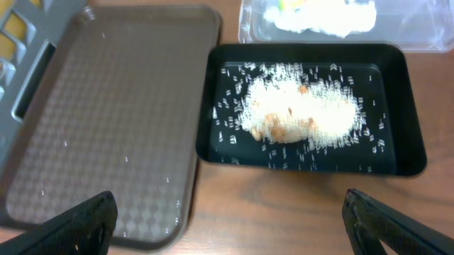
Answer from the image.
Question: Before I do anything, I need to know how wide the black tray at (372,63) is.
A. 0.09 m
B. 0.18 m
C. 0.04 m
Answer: B.

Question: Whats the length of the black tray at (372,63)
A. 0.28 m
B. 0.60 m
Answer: A.

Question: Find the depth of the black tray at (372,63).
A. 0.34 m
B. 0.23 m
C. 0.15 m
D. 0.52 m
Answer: A.

